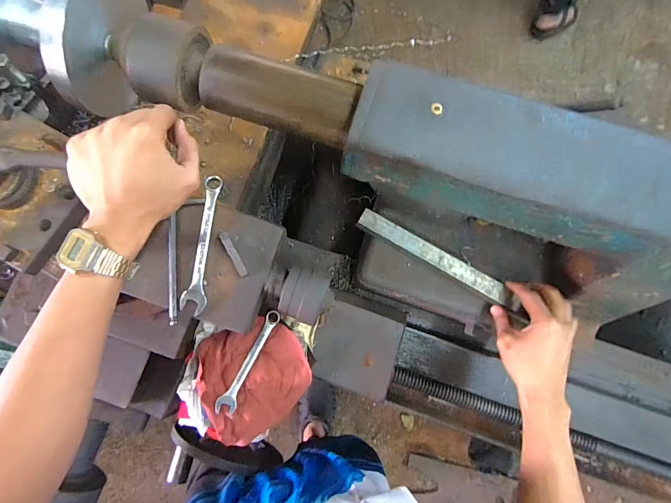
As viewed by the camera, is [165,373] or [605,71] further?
[605,71]

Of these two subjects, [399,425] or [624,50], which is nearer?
[399,425]

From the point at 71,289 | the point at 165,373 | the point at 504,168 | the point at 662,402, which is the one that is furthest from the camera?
the point at 662,402

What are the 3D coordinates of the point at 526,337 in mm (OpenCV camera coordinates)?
(220, 101, 478)

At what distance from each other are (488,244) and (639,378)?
13.12 inches

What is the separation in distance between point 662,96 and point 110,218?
2200 mm

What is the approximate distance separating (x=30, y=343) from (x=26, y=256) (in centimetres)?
12.0

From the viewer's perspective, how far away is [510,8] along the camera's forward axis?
177.2 cm

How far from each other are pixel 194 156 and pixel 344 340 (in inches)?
14.09

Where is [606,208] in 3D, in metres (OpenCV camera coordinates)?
(0.254, -0.041, 0.394)

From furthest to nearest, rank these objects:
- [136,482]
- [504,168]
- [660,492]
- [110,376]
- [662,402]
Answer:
[136,482]
[660,492]
[662,402]
[110,376]
[504,168]

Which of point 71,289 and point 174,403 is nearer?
point 71,289

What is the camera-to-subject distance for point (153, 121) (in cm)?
30.5

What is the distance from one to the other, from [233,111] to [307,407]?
1.10 meters

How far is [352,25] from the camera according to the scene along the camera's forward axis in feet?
5.79

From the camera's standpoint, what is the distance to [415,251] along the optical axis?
548 millimetres

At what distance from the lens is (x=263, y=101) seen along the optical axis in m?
0.43

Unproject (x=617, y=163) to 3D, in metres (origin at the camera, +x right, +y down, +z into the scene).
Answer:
(0.264, -0.083, 0.396)

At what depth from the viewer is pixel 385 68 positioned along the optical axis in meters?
0.39

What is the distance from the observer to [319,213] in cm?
74.9

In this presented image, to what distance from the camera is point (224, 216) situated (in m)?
0.46

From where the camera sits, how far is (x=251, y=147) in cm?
58.2

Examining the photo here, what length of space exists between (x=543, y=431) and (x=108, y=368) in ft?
1.76
